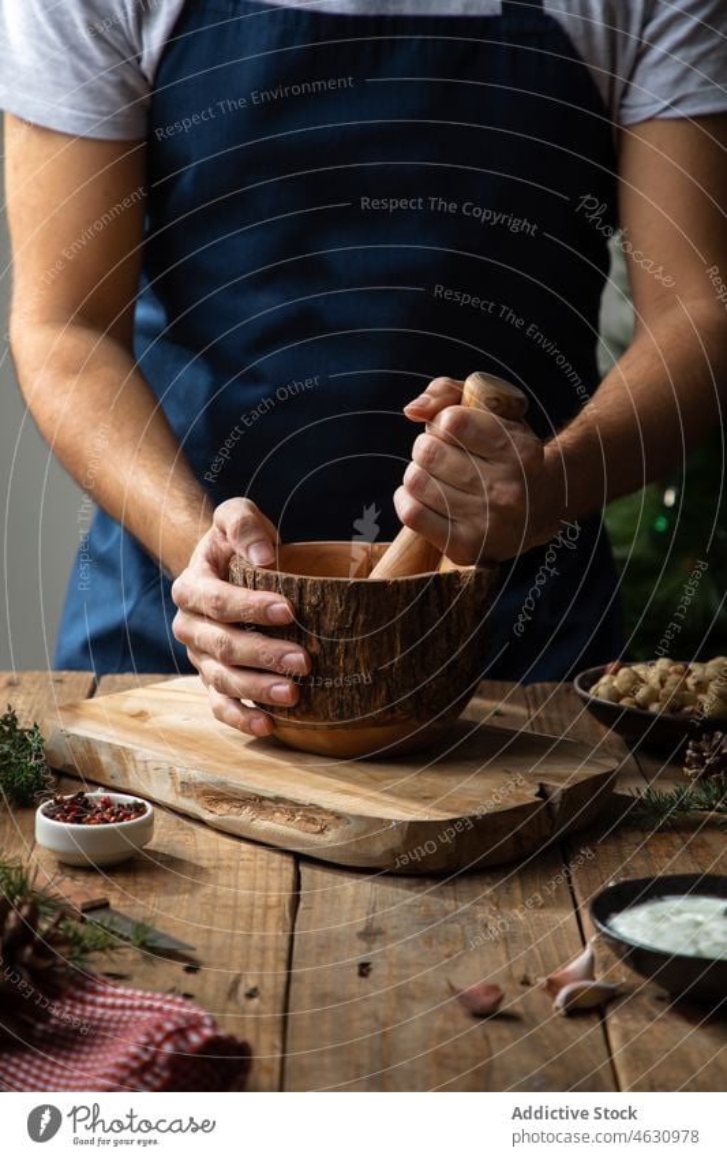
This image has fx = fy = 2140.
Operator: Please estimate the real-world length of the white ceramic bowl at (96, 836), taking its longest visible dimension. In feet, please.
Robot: End to end, the white ceramic bowl at (96, 836) spans about 0.2 ft.
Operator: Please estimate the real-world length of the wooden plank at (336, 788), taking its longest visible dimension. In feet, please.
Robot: End to end, the wooden plank at (336, 788) spans about 1.1 ft.
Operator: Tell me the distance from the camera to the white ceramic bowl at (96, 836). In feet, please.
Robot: The white ceramic bowl at (96, 836) lies at roughly 4.2 ft from the camera.
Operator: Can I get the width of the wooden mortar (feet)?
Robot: The real-world width of the wooden mortar is close to 0.6 ft.
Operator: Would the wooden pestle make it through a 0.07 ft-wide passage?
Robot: No
